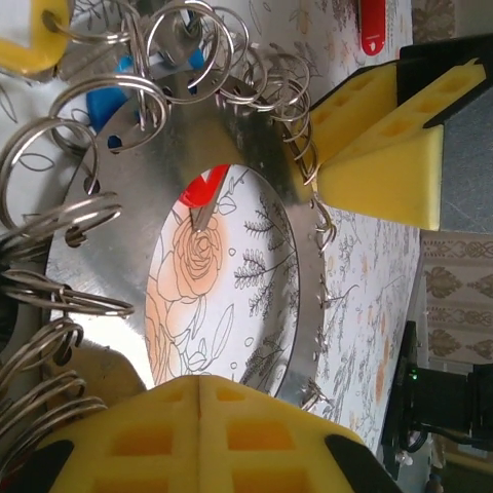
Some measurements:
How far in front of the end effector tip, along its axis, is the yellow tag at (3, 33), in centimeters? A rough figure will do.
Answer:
~1 cm
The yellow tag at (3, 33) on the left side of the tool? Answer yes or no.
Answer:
yes
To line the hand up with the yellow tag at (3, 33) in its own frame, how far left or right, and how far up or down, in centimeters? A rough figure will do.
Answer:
3 cm to the left, then 8 cm up
